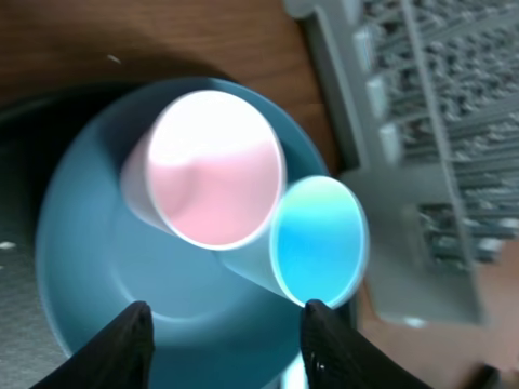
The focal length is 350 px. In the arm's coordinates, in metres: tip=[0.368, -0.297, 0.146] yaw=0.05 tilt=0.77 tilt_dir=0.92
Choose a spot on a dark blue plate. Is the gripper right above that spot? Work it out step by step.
Dark blue plate: pixel (112, 263)
Going straight down, the gripper lands at: (101, 269)
Gap right in the picture ~ 0.008 m
Gap up in the picture ~ 0.003 m
Picture right, in the arm's axes = (cos(yaw), sin(yaw)) = (cos(0.05), sin(0.05)) = (0.999, 0.050)
Picture up, in the arm's axes = (-sin(yaw), cos(yaw)) = (-0.050, 0.999)
Move = gap right * picture right + gap up * picture up = 0.008 * (0.999, 0.050) + 0.003 * (-0.050, 0.999) = (0.008, 0.003) m
Target = tip + move = (0.368, -0.297) + (0.008, 0.003) = (0.376, -0.294) m
Distance to move = sqrt(0.008**2 + 0.003**2) = 0.009 m
Lined up (within 0.02 m)? 0.009 < 0.02, so yes
